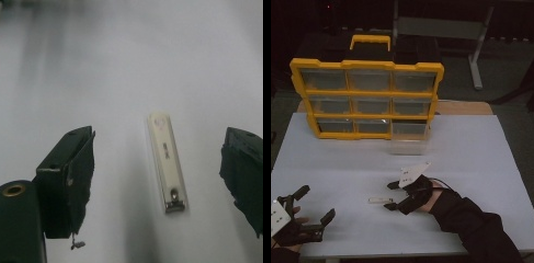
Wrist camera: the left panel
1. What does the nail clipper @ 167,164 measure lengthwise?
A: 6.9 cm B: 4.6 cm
A
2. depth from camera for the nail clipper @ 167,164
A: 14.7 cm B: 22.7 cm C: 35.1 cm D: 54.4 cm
A
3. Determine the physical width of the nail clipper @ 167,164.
1.5 cm
